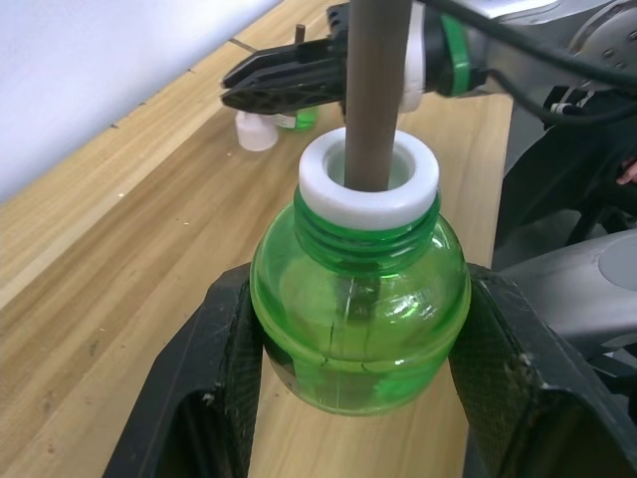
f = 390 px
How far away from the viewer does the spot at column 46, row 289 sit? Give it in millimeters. 196 mm from the camera.
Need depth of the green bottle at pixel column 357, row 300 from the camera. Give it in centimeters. About 7 cm.
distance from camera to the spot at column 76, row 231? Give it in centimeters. It's 22 cm away.
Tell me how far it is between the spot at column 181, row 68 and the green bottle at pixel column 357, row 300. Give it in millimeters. approx 361 mm
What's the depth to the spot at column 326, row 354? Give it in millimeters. The camera is 68 mm from the spot at column 326, row 354.
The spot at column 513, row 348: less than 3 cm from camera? no
